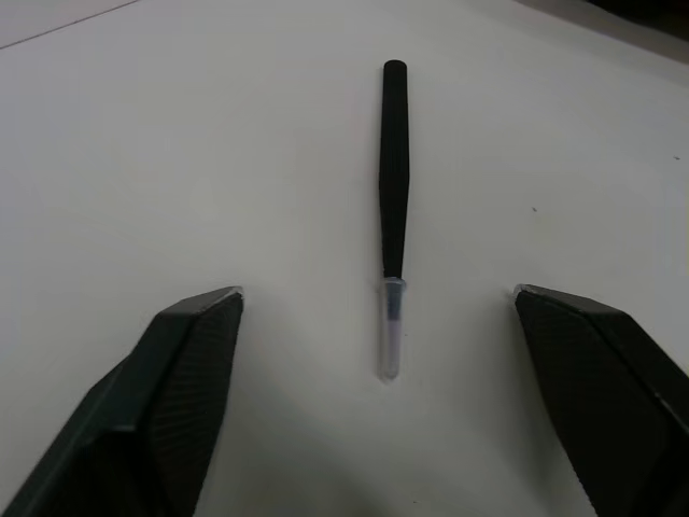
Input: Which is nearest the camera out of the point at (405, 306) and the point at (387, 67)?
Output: The point at (405, 306).
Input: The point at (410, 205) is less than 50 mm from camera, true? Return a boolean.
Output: False
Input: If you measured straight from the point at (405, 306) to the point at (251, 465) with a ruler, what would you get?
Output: Approx. 49 mm.
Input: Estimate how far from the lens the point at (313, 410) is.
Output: Approx. 91 mm.
